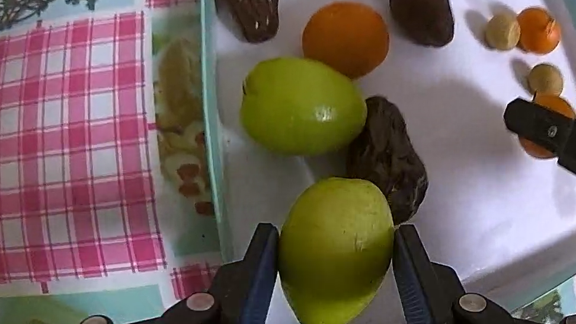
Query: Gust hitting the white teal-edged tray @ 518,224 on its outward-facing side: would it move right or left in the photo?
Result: left
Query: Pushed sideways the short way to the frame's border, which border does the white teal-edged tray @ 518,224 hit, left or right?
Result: right
